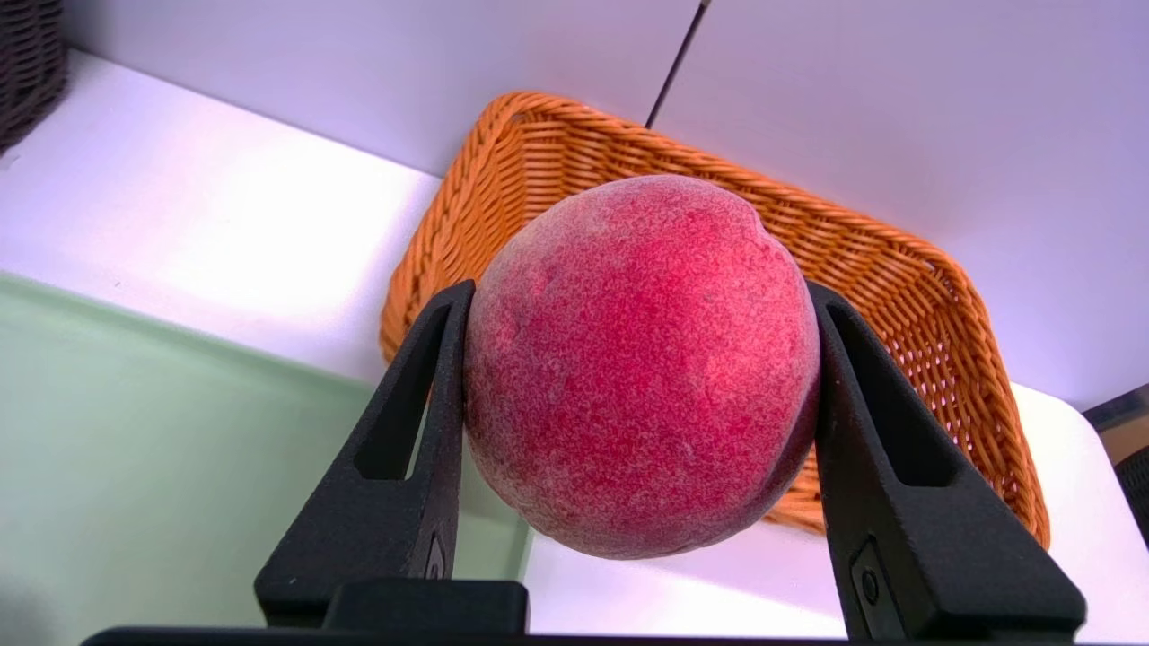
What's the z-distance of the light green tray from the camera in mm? 238 millimetres
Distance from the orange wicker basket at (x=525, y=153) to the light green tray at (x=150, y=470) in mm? 230 millimetres
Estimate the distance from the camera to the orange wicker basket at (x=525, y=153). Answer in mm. 323 millimetres
